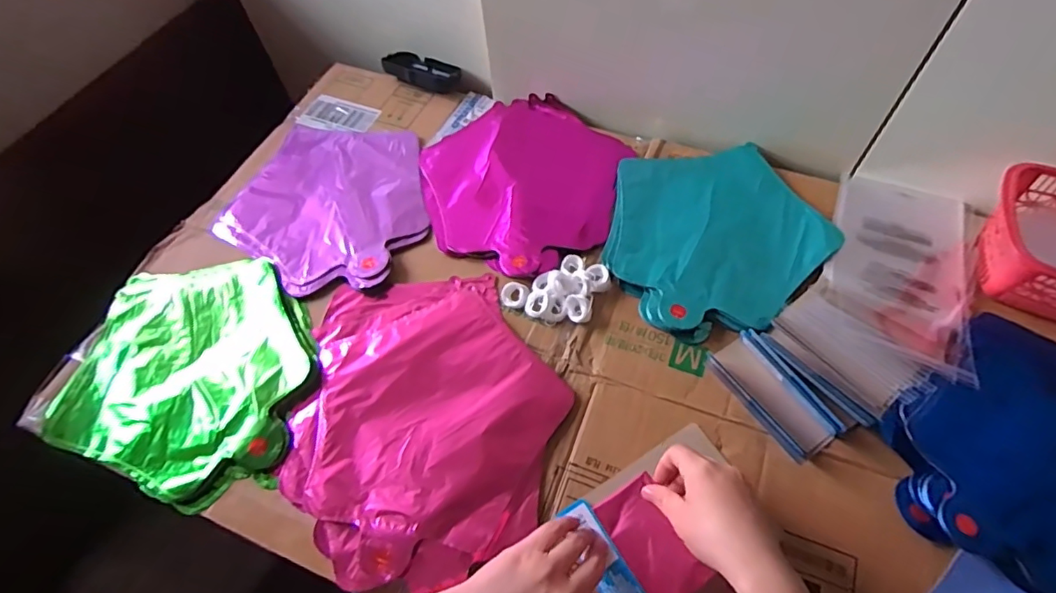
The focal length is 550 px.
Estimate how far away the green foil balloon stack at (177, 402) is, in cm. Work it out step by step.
Opposite edges: (267, 259), (144, 493)
Actual span ≈ 25.5 cm
Span in pixels = √((267 − 144)² + (493 − 259)²) = 264 px
Distance from the camera = focal length × actual span ÷ span in pixels = 550 × 25.5 ÷ 264 = 53.1 cm
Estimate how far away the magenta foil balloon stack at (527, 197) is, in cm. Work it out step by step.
Opposite edges: (419, 157), (633, 157)
Actual span ≈ 25.4 cm
Span in pixels = 633 − 419 = 214 px
Distance from the camera = focal length × actual span ÷ span in pixels = 550 × 25.4 ÷ 214 = 65.3 cm
